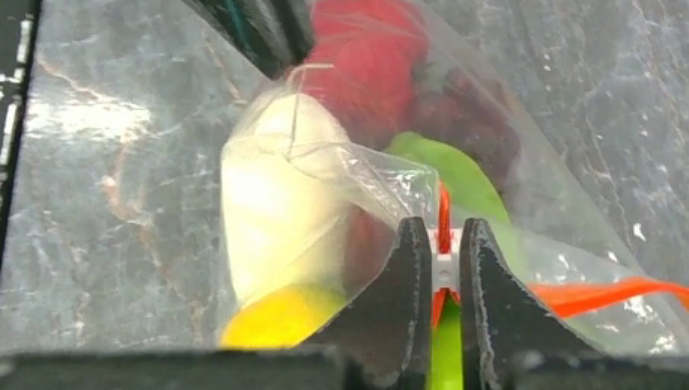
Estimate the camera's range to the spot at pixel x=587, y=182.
Approx. 38.8 cm
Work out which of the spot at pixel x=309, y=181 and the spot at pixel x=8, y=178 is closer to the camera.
The spot at pixel x=309, y=181
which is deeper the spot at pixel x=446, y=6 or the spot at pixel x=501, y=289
The spot at pixel x=446, y=6
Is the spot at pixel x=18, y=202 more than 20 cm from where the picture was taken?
Yes
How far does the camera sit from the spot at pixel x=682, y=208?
Approx. 39.1 cm
